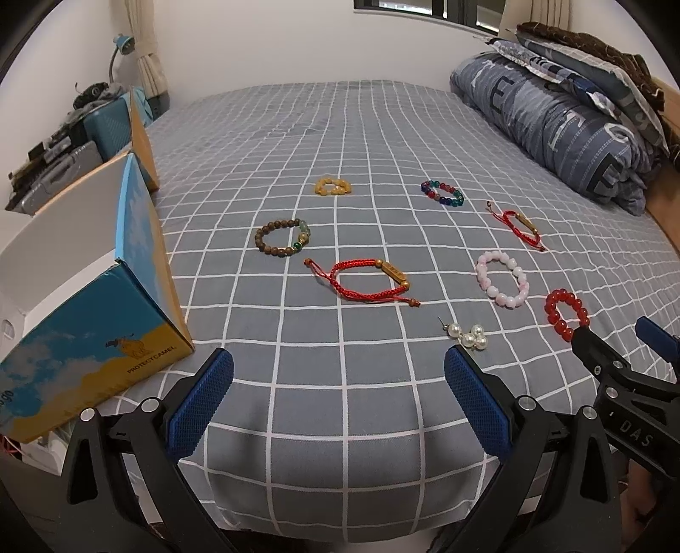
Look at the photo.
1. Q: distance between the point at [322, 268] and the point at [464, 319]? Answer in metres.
~0.140 metres
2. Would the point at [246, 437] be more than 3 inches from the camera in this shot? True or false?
True
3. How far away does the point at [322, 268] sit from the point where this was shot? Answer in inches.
~9.9 inches
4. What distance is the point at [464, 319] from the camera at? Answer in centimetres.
~21.0 centimetres
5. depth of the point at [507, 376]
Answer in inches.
~6.6 inches
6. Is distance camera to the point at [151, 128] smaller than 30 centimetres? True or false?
False
